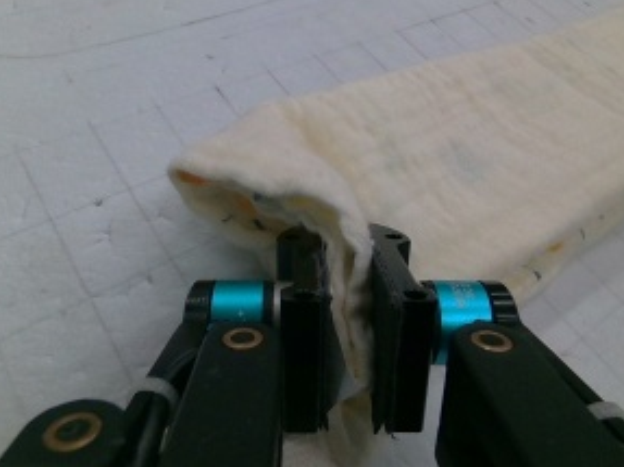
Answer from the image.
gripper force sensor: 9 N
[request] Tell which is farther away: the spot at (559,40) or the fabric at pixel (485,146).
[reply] spot at (559,40)
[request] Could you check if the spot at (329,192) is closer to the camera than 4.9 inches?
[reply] yes
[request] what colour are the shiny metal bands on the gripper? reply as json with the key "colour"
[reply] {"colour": "blue"}
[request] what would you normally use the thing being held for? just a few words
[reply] wiping or covering things
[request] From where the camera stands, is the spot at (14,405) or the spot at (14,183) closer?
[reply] spot at (14,405)
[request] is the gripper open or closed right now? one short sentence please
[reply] the gripper is closed on what it's holding.
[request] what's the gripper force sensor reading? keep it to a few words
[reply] 9 N
